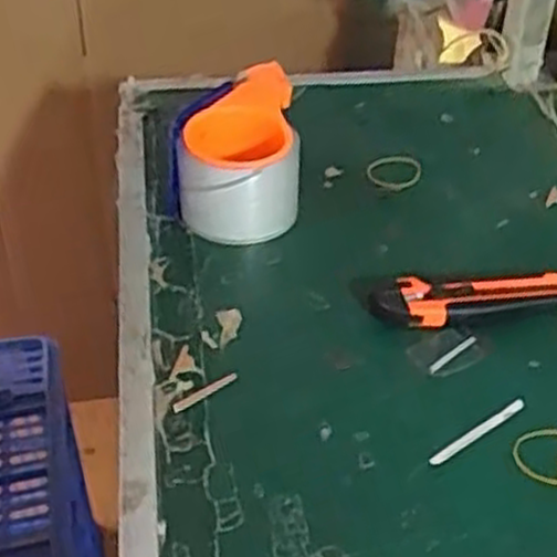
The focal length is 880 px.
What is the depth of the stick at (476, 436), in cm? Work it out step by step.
Edge pixels: (429, 465), (524, 401)
Physical size ≈ 6.6 cm
Size in the image = sqrt((524 - 429)^2 + (465 - 401)^2) = 115 px
Distance from the camera = focal length * physical size / size in the image = 880 * 6.6 / 115 = 50.5 cm
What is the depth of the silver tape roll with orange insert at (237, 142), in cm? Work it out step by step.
Edge pixels: (249, 67), (249, 245)
Physical size ≈ 13.7 cm
Size in the image = 245 - 67 = 178 px
Distance from the camera = focal length * physical size / size in the image = 880 * 13.7 / 178 = 67.7 cm
